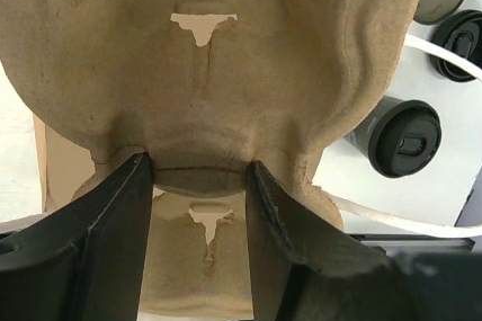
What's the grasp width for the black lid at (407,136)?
8.7 cm

